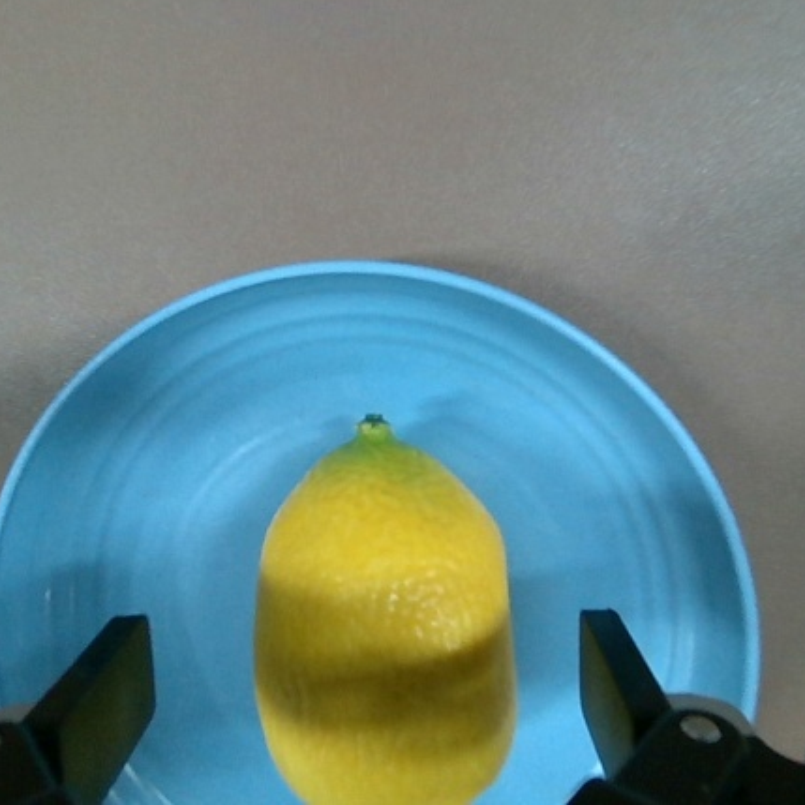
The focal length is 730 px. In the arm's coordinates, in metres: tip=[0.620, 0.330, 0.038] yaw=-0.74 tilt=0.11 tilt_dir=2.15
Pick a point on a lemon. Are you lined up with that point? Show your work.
Lemon: pixel (383, 627)
Where the gripper would land: (367, 621)
Offset right in the image ≈ 0.007 m
Offset up in the image ≈ 0.009 m
Image right, in the arm's axes = (cos(yaw), sin(yaw)) = (cos(-0.74), sin(-0.74)) = (0.738, -0.674)
Image up, in the arm's axes = (-sin(yaw), cos(yaw)) = (0.674, 0.738)
Move = offset right × image right + offset up × image up = 0.007 × (0.738, -0.674) + 0.009 × (0.674, 0.738) = (0.011, 0.002) m
Target = tip + move = (0.620, 0.330) + (0.011, 0.002) = (0.631, 0.332) m
Length of the move = √(0.011² + 0.002²) = 0.011 m
Lined up (within 0.02 m)? 0.011 < 0.02, so yes
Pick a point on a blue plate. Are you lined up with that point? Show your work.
Blue plate: pixel (149, 466)
Where the gripper would land: (367, 621)
Offset right in the image ≈ -0.064 m
Offset up in the image ≈ 0.028 m
Image right, in the arm's axes = (cos(yaw), sin(yaw)) = (cos(-0.74), sin(-0.74)) = (0.738, -0.674)
Image up, in the arm's axes = (-sin(yaw), cos(yaw)) = (0.674, 0.738)
Move = offset right × image right + offset up × image up = -0.064 × (0.738, -0.674) + 0.028 × (0.674, 0.738) = (-0.028, 0.064) m
Target = tip + move = (0.620, 0.330) + (-0.028, 0.064) = (0.592, 0.394) m
Length of the move = √((-0.028)² + 0.064²) = 0.070 m
Lined up (within 0.02 m)? 0.070 ≥ 0.02, so no
